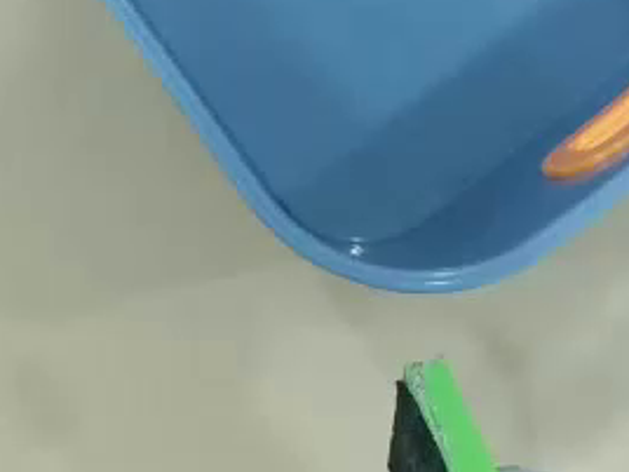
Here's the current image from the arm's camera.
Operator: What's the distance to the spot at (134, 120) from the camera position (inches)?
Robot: 9.5
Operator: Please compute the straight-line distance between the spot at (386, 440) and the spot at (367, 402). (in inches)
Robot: 0.5
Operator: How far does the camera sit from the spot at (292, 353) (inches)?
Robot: 9.6
